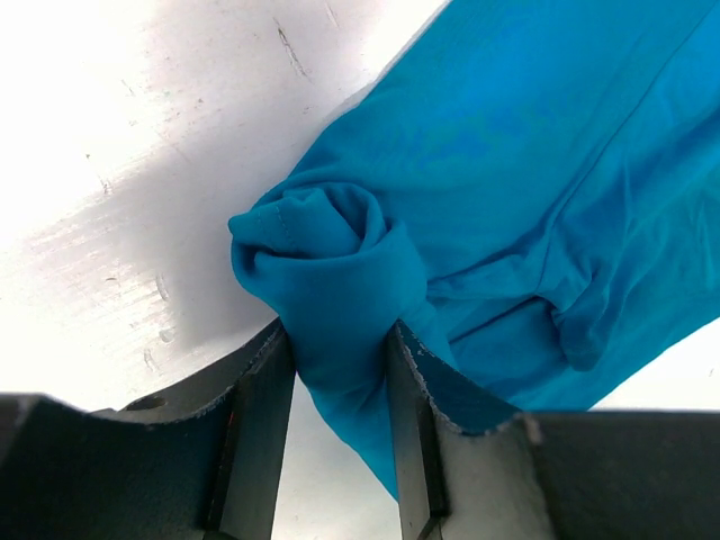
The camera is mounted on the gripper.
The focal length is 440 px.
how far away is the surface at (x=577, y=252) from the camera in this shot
About 18.2 centimetres.
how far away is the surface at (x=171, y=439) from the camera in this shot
About 5.2 centimetres.
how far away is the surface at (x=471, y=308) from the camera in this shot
About 18.2 centimetres.
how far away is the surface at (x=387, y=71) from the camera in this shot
About 14.0 centimetres.
